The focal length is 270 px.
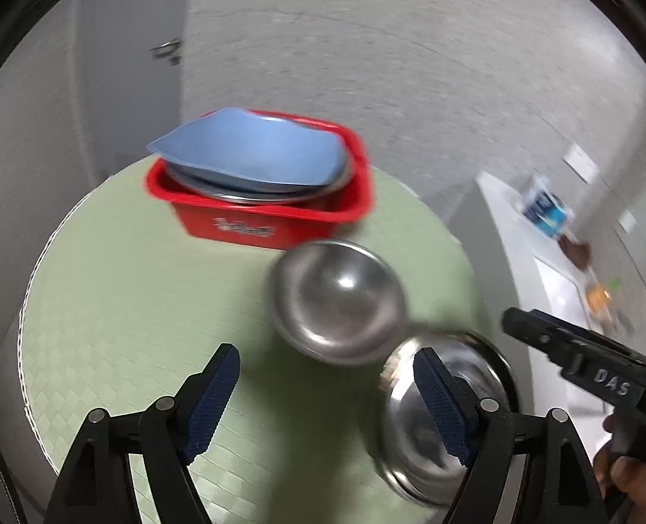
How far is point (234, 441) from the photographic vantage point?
19.1cm

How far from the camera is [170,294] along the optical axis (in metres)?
0.265

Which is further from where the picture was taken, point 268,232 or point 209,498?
point 268,232

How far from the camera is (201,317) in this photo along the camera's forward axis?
0.258 meters

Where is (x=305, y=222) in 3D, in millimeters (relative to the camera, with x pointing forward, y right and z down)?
(284, -18, -41)

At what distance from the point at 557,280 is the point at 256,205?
31.53 inches

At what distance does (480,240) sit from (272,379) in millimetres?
736

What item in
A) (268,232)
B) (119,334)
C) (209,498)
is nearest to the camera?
(209,498)

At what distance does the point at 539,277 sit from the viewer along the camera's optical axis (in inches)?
21.73

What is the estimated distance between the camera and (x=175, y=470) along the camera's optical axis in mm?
43

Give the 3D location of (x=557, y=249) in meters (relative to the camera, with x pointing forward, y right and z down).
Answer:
(0.655, 0.765, -0.057)

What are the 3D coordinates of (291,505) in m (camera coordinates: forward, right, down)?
(0.162, -0.028, 0.206)

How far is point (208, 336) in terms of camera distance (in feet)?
0.814

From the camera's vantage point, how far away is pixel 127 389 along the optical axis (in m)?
0.188

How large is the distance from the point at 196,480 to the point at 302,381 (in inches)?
5.55

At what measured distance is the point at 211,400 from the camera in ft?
0.243

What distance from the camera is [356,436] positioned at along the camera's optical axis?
21.5cm

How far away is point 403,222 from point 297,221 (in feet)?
0.698

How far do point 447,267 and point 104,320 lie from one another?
45.8 centimetres

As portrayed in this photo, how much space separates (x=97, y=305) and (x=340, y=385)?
28.3 cm

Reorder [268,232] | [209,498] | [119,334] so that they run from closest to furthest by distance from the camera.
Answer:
[209,498]
[119,334]
[268,232]

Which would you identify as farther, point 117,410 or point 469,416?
point 117,410

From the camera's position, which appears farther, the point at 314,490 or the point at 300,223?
the point at 300,223
